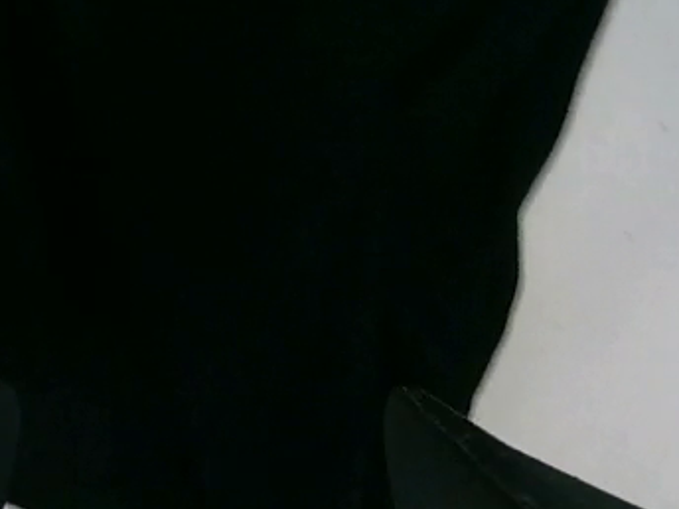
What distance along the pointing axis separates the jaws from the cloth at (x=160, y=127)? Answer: Looks like 11.1 centimetres.
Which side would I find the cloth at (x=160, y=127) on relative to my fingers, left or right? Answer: Pretty sure it's left.
